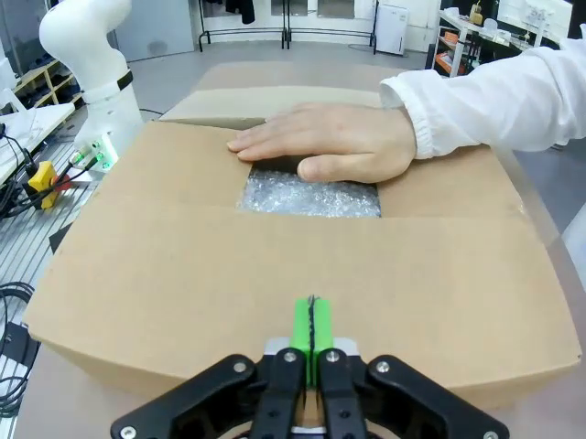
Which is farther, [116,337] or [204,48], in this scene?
[204,48]

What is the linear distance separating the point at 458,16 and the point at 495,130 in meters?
3.18

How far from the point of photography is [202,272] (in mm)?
177

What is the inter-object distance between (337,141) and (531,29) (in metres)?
2.88

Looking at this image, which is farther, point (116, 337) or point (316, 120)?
point (316, 120)

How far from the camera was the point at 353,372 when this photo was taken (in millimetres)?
98

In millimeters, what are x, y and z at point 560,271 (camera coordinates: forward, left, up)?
(297, -321, -53)

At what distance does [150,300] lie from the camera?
16.2 cm

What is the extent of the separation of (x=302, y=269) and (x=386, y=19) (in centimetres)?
378.4

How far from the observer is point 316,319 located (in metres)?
0.12

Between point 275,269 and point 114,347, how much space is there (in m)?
0.10

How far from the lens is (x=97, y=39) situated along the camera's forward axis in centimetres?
44.1

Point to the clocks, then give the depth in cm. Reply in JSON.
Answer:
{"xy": [311, 194], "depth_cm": 25.1}

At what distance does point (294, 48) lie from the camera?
10.986 ft

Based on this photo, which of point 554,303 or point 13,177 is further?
point 13,177

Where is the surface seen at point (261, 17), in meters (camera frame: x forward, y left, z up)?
(3.315, 0.384, 2.483)

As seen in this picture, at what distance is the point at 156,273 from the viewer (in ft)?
0.57

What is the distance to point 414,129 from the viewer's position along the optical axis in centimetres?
25.8
